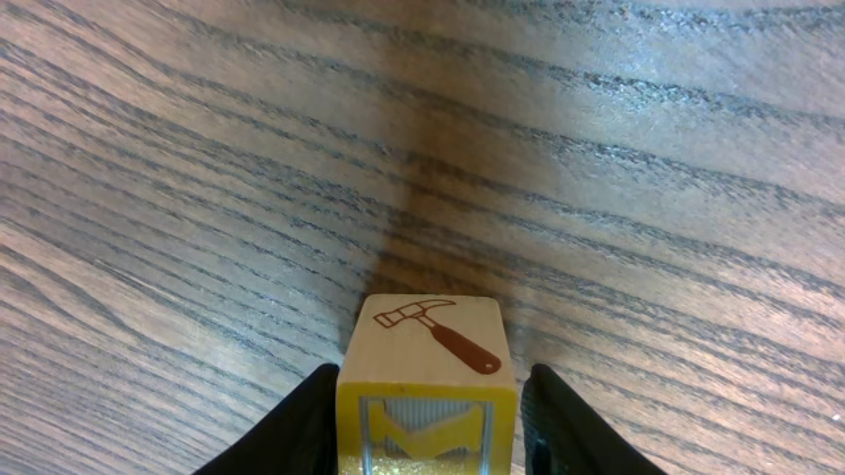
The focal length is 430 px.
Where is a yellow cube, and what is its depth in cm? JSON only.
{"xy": [427, 383], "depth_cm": 7.3}
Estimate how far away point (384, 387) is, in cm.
7.3
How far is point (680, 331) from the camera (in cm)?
9.8
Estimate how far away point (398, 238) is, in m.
0.093
